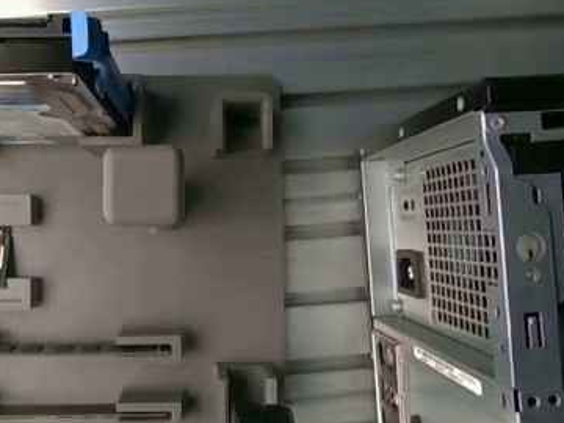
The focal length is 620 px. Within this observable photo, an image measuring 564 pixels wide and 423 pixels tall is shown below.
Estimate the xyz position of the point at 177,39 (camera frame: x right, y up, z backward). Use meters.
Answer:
(-0.063, 0.103, -0.366)

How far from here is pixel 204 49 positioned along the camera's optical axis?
1.208ft

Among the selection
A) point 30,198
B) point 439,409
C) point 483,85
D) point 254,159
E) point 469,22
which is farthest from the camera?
point 469,22

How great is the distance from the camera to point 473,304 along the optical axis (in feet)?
0.868

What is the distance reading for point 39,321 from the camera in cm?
34.6

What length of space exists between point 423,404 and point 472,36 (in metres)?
0.224

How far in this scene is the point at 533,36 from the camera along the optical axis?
0.394 meters

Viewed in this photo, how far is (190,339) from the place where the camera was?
0.357 meters

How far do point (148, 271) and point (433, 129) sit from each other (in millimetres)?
183

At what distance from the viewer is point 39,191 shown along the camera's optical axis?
13.67 inches

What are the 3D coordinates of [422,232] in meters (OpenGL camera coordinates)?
(0.070, -0.010, -0.320)

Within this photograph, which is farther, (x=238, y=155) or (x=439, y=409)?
(x=238, y=155)

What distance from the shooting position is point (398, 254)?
0.349 metres

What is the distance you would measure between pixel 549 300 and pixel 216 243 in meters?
0.196

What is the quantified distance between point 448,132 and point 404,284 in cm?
11.6

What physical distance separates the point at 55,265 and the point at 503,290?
245 mm

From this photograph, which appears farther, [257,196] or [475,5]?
[475,5]

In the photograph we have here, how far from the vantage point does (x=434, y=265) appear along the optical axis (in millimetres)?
307

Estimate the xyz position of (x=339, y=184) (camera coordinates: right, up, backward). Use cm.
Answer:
(3.4, 1.7, -37.6)

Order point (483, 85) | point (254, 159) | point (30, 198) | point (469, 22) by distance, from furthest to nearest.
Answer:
point (469, 22) > point (254, 159) > point (30, 198) > point (483, 85)

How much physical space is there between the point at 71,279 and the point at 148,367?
6.7 cm

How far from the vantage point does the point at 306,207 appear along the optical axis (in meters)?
0.374

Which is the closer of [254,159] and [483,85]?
[483,85]
